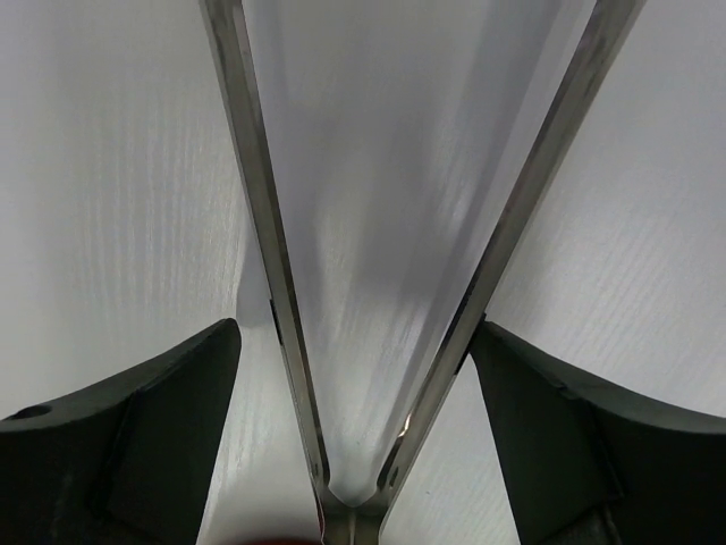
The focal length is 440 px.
shallower of the spot at pixel (233, 168) and the spot at pixel (250, 327)	The spot at pixel (233, 168)
farther from viewpoint the spot at pixel (279, 77) vs the spot at pixel (296, 424)	The spot at pixel (296, 424)
distance between the spot at pixel (233, 168) and the spot at pixel (296, 424)	10.0 centimeters
the spot at pixel (398, 514) distance from the spot at pixel (471, 202)	14.2 centimeters
